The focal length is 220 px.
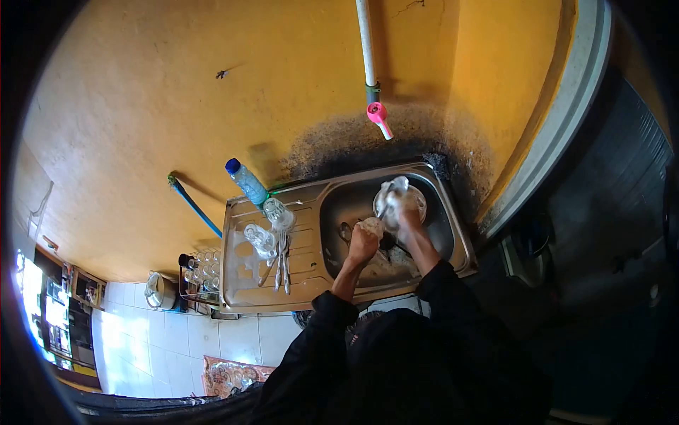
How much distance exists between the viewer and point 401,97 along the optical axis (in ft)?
1.55

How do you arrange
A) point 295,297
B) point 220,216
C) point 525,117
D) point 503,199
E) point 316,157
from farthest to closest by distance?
1. point 220,216
2. point 316,157
3. point 295,297
4. point 503,199
5. point 525,117

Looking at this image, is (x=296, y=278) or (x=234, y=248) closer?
(x=296, y=278)

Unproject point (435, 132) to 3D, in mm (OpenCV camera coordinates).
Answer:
(264, -245, 582)

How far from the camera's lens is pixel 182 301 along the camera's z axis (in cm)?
140.1

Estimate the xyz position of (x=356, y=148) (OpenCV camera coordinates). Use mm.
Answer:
(28, -191, 605)

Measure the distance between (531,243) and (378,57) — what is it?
131.5cm

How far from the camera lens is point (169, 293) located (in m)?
1.31

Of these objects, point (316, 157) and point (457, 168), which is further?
point (316, 157)

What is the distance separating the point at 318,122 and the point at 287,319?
1319mm

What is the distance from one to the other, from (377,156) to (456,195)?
0.27 meters

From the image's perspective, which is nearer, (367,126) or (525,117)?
(525,117)

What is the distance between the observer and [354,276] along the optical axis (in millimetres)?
408

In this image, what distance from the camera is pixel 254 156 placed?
57.0 cm

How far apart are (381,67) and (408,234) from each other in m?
0.37

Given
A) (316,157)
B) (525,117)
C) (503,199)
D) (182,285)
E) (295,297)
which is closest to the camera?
(525,117)

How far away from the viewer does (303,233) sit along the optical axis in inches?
24.26

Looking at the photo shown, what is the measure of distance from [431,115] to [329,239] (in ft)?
1.56

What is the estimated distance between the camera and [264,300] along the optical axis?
20.94 inches

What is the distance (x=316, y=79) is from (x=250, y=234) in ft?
1.37

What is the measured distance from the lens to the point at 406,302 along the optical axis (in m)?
1.32

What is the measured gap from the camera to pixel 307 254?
58.7 centimetres

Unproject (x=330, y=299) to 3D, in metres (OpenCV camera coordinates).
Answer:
(-0.031, 0.157, 0.386)
